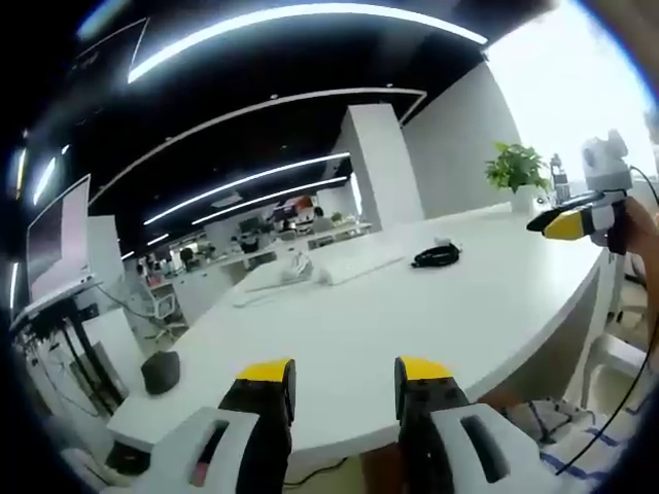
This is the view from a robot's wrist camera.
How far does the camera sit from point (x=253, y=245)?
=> 291.8 centimeters
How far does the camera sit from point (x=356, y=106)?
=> 259.8 centimeters
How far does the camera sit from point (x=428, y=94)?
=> 235.9 centimeters
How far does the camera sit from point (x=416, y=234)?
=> 83.8 centimeters
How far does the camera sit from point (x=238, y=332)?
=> 29.7 centimeters
